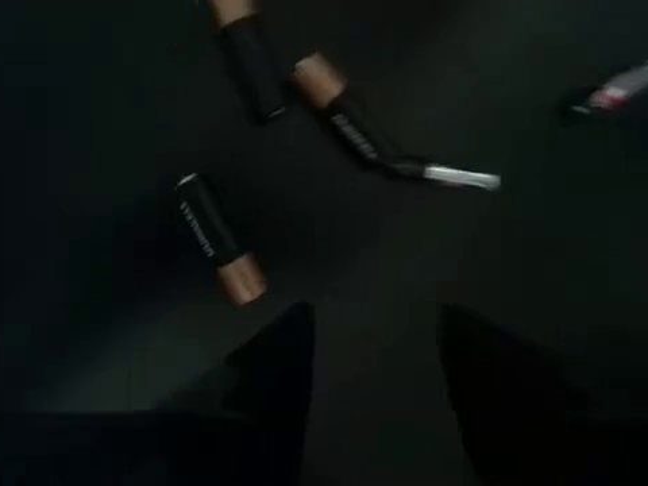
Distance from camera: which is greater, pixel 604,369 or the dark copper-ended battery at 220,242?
pixel 604,369
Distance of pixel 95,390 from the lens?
16.4cm
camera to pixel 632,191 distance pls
21.2cm
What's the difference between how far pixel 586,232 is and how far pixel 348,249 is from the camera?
2.8cm
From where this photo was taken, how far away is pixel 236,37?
15.4cm
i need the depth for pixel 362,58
17.1cm
